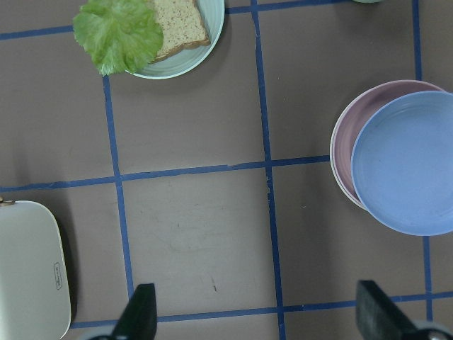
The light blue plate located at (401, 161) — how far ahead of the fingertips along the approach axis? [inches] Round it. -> About 14 in.
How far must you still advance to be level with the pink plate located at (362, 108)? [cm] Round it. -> About 35 cm.
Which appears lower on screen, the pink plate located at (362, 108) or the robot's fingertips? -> The robot's fingertips.
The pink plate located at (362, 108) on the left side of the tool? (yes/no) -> No.
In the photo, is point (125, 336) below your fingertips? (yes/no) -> Yes.
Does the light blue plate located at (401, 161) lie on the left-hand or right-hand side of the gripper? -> Right.
